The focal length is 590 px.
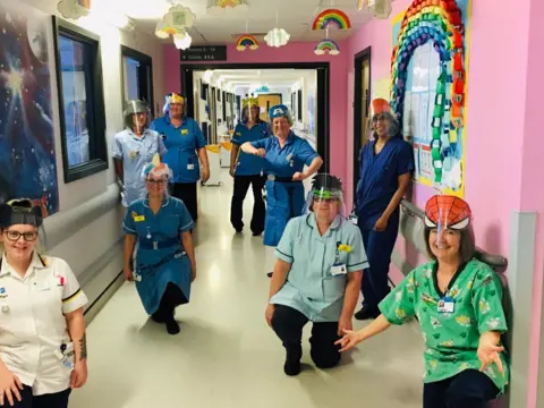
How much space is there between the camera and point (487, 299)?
230 centimetres

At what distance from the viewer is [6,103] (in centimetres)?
295

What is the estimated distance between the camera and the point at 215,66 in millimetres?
8017

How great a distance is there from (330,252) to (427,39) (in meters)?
1.47

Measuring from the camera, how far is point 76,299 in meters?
2.52

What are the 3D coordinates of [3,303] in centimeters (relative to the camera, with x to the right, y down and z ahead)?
(-108, 40, 236)

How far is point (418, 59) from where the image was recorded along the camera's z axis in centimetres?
392

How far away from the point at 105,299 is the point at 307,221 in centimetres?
206

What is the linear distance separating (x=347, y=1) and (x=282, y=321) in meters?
2.94

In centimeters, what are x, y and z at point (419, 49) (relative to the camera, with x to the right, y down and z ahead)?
(96, -101, 387)

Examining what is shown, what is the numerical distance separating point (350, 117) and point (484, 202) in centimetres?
495

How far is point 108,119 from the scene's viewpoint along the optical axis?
5.07 meters

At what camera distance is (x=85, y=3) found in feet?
11.4

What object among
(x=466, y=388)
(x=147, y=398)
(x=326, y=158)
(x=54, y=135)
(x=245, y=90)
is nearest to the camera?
(x=466, y=388)

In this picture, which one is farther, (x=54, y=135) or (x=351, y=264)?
(x=54, y=135)

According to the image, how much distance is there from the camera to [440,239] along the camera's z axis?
2384 millimetres

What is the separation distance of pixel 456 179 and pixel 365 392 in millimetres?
1204

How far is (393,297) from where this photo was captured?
2.57 meters

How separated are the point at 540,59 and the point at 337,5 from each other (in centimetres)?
312

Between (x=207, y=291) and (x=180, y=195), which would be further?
(x=180, y=195)

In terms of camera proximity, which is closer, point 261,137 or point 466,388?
point 466,388

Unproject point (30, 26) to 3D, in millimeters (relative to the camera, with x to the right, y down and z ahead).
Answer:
(-1374, -1007, 3323)

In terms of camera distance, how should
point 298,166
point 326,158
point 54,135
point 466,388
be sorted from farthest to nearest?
point 326,158, point 298,166, point 54,135, point 466,388
